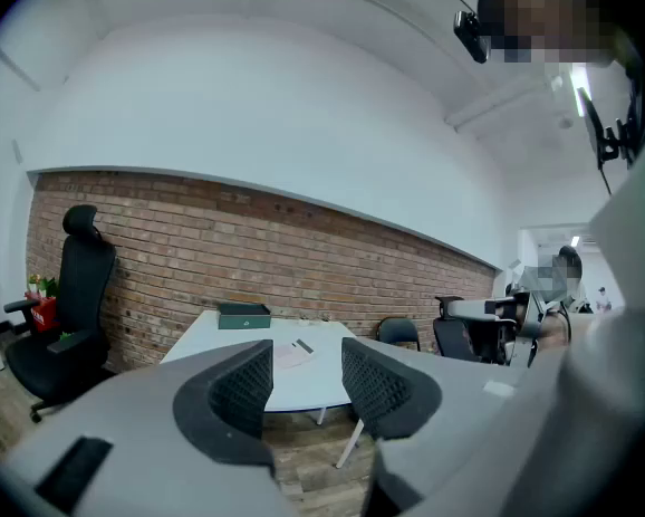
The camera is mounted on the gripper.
Operator: Report the depth value at the spot @ (295, 353).
Robot: The spot @ (295, 353) has a depth from the camera of 58.9 centimeters.
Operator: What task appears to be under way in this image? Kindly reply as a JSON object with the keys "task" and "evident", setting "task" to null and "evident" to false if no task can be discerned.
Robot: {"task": null, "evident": false}
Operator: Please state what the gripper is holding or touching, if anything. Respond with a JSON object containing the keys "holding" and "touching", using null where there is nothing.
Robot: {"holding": null, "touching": null}
Operator: Find out if the point at (342, 405) is farther than 60 centimeters from the camera
(Y/N)
Robot: N
Operator: How far off is the point at (327, 357) from whoever took this picture?
Robot: Looking through the camera, the point at (327, 357) is about 63.6 centimeters away.
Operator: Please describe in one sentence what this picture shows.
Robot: The picture shows a wide-angle view of an office-like room with a white table, black chairs, a brick wall beneath a white upper wall, and two dark gripper fingers in the foreground.
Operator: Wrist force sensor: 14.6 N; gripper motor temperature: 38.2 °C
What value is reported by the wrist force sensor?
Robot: 14.6 N
